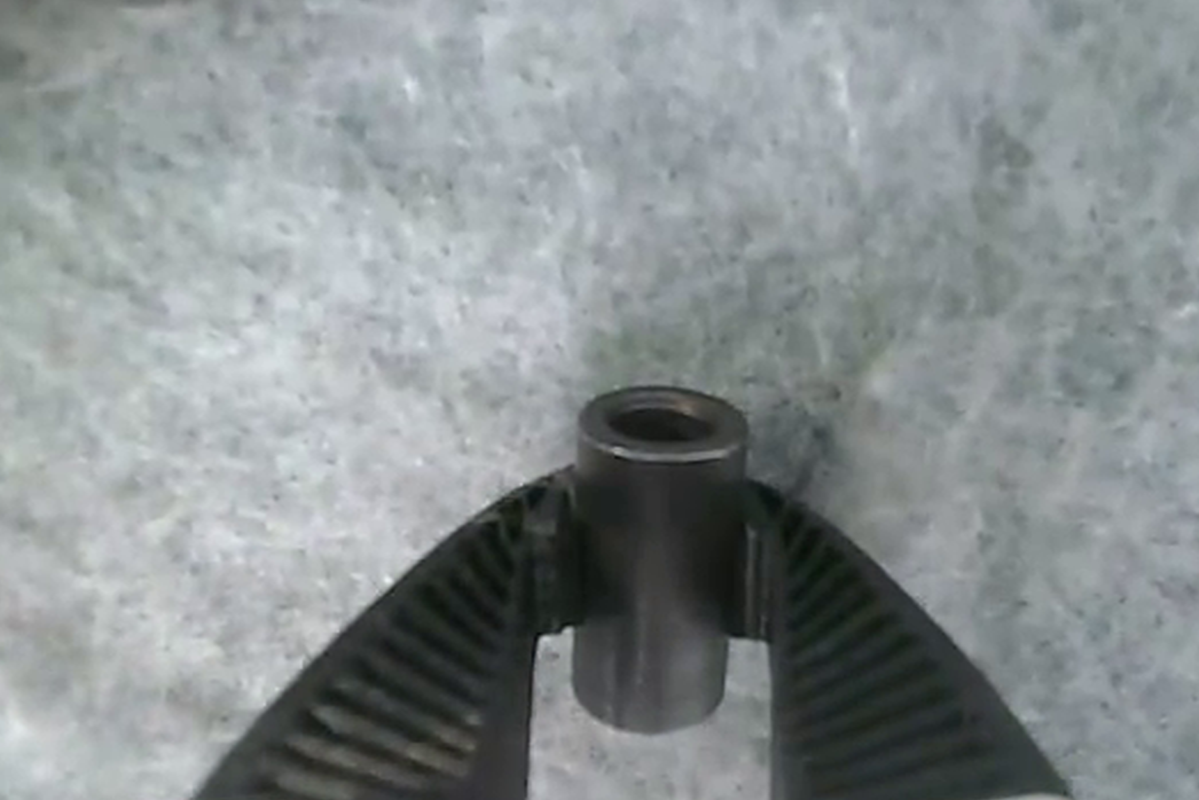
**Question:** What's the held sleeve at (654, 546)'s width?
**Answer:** Just about 1.9cm.

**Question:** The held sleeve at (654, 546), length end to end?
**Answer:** around 3.9cm

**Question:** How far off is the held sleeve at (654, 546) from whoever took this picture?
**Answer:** The held sleeve at (654, 546) sits about 10.9cm away.

